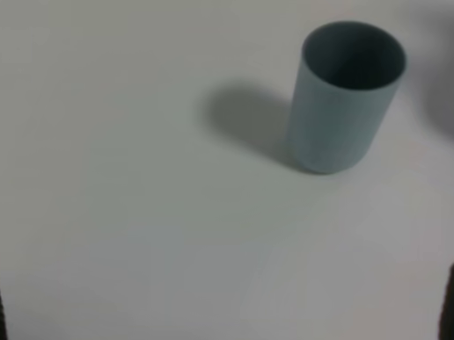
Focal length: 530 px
[request] Does the teal cup fit in 8 cm of space side to side? Reply YES or NO.
[reply] YES.
[request] What's the end-to-end length of the teal cup? A rough figure will do.
[reply] around 11 cm
[request] distance camera the teal cup
A rough figure will do.
[reply] 34 cm or so.
